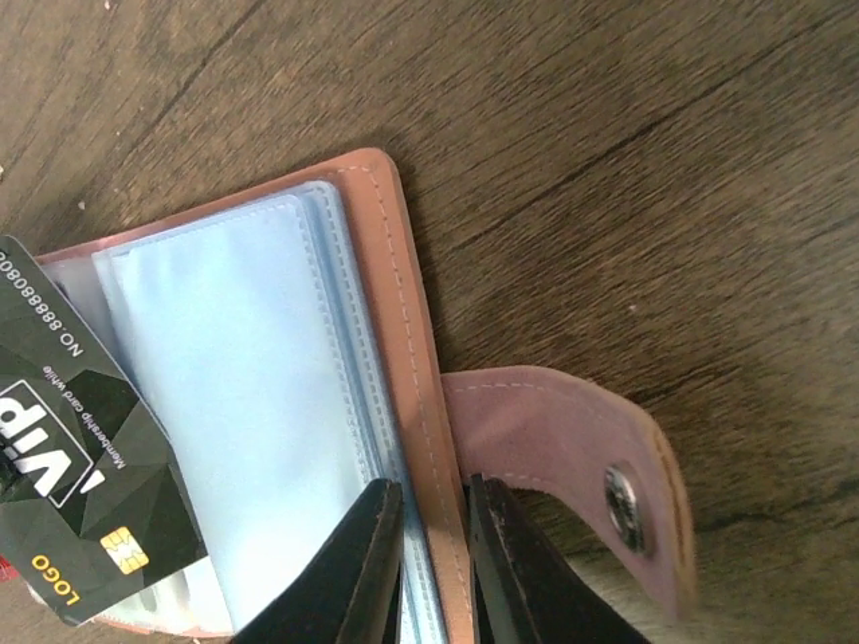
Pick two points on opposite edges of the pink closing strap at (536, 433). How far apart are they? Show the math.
Real size ≈ 4.6 cm
Opposite edges: (446, 374), (693, 536)
Size in pixels = √((693 − 446)² + (536 − 374)²) = 295 px
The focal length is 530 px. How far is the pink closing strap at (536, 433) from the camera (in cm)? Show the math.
Depth = focal length × real size / size in pixels = 530 × 4.6 / 295 = 8.3 cm
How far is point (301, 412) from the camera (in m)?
0.10
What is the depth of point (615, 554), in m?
0.09
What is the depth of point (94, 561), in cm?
12.6
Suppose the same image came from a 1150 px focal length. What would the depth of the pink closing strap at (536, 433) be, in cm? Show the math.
Depth = focal length × real size / size in pixels = 1150 × 4.6 / 295 = 17.9 cm
